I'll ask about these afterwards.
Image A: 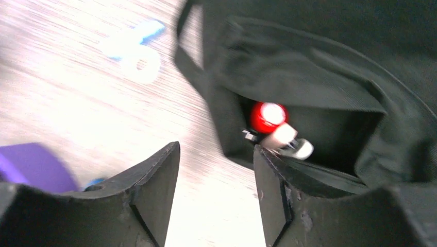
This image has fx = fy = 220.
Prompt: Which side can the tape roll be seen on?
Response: left

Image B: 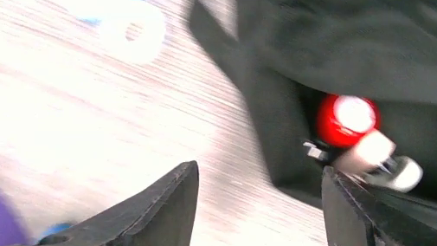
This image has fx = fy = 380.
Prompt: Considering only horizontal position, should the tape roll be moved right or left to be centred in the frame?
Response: right

